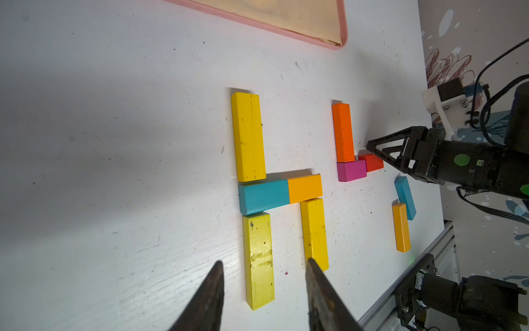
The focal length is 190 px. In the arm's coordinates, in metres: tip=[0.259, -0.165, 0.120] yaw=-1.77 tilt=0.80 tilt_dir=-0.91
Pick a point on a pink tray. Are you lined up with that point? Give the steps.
Pink tray: pixel (343, 28)
Where the gripper would land if lowered straight down: (203, 227)
Offset right in the image ≈ 0.217 m
Offset up in the image ≈ 0.283 m
Image right, in the arm's axes = (cos(yaw), sin(yaw)) = (cos(-1.77), sin(-1.77)) = (-0.198, -0.980)
Image up, in the arm's axes = (-sin(yaw), cos(yaw)) = (0.980, -0.198)
Move = offset right × image right + offset up × image up = 0.217 × (-0.198, -0.980) + 0.283 × (0.980, -0.198) = (0.234, -0.269) m
New position = tip + move = (0.259, -0.165) + (0.234, -0.269) = (0.493, -0.434) m
Distance to move = √(0.234² + (-0.269)²) = 0.357 m
Lined up (within 0.02 m)? 0.357 ≥ 0.02, so no
